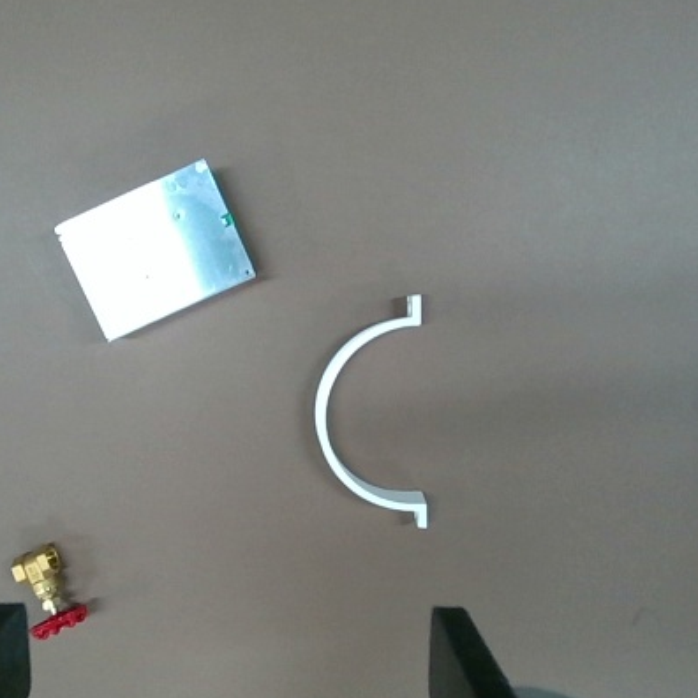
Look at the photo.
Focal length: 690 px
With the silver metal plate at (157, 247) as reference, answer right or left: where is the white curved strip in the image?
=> Right
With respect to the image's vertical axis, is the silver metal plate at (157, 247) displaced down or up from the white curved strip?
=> Up
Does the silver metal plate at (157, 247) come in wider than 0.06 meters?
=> Yes
